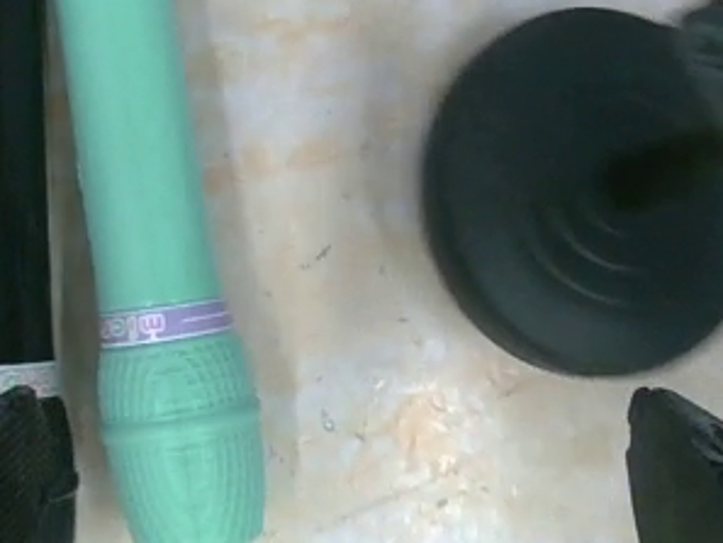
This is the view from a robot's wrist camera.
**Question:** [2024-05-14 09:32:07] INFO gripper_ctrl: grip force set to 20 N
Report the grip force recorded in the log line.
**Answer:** 20 N

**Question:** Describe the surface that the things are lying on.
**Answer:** A pale, stained and mottled surface

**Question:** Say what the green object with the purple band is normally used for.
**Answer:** Singing or speaking into, as a microphone or toy one

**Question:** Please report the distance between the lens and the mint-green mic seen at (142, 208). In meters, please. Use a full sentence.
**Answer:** Measured from the camera, the mint-green mic seen at (142, 208) is 0.281 m away.

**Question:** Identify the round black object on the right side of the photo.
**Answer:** It looks like a round black disc-shaped base with raised rings on it.

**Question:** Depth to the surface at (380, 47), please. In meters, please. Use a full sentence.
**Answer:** The camera depth at the surface at (380, 47) is 0.334 m.

